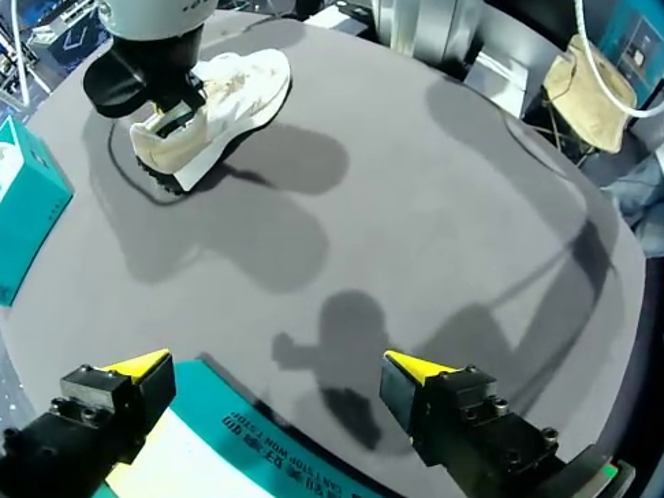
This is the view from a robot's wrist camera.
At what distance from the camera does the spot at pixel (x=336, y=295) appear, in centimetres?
About 32.8 cm

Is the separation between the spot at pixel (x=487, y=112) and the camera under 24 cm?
No

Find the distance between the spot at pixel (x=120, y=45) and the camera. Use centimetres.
About 15.4 cm

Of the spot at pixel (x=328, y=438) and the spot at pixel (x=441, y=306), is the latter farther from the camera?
Yes

